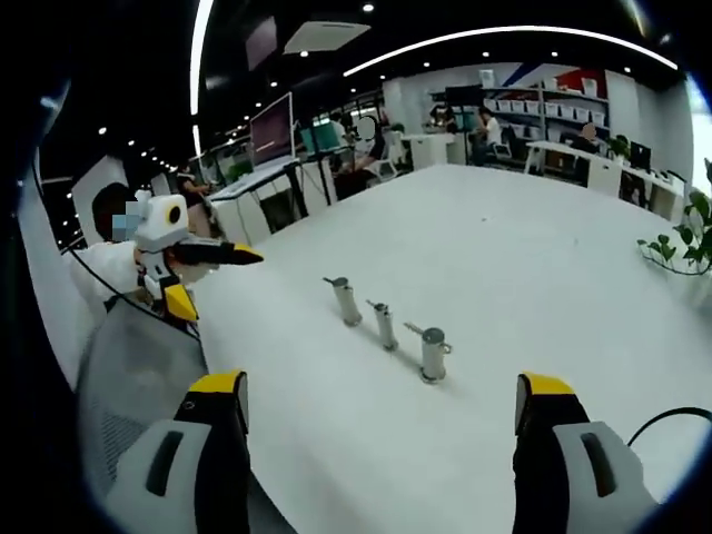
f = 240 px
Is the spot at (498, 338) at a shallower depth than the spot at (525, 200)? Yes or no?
Yes.
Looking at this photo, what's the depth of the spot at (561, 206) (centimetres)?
About 48.7 centimetres.
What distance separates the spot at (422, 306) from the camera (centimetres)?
Approximately 30.2 centimetres.
